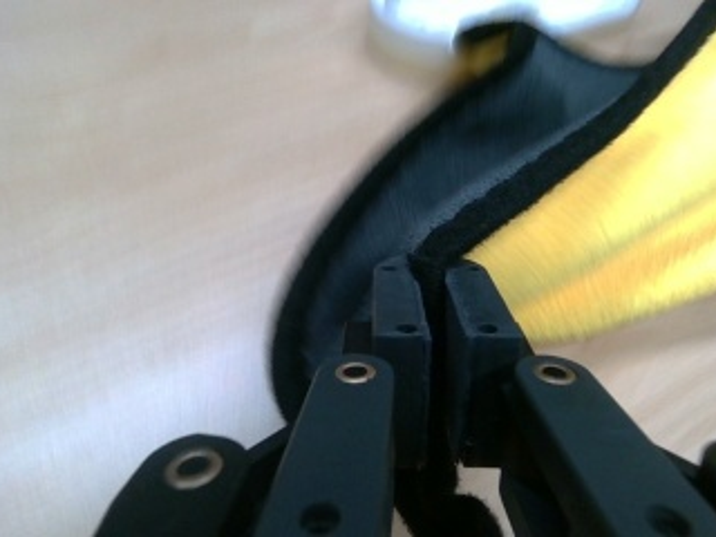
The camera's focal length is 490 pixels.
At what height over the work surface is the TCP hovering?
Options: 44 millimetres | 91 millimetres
44 millimetres

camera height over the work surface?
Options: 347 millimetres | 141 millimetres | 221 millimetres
141 millimetres

